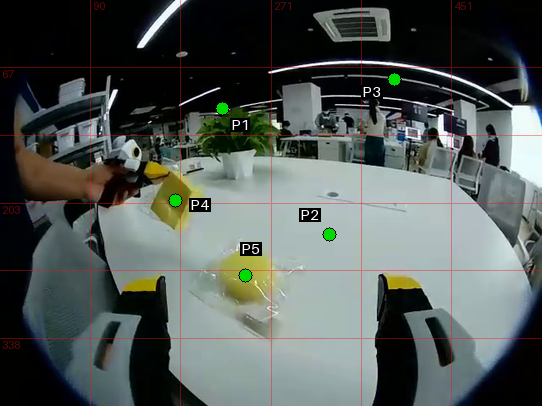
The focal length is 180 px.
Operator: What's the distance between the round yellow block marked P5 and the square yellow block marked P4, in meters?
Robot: 0.17 m
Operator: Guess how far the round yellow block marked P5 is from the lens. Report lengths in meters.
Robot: 0.23 m
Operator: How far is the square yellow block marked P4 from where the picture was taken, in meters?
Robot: 0.27 m
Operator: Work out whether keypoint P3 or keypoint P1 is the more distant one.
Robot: keypoint P1
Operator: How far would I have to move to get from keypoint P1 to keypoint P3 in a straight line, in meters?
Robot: 5.46 m
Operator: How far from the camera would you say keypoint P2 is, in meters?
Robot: 0.36 m
